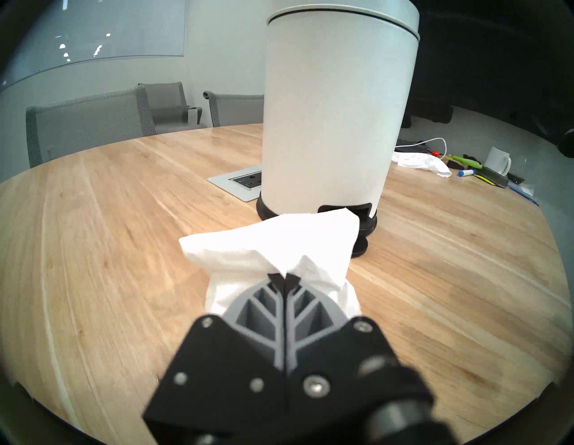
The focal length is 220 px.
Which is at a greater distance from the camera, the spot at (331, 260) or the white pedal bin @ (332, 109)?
the white pedal bin @ (332, 109)
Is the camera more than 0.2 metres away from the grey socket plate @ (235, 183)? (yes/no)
yes
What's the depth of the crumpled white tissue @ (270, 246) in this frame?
roughly 0.116 metres
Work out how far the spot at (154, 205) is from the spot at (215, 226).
roughly 0.112 metres
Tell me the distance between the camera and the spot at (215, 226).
roughly 0.278 metres
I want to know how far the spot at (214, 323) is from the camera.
roughly 0.073 metres
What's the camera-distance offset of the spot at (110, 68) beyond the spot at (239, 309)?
roughly 1.493 metres
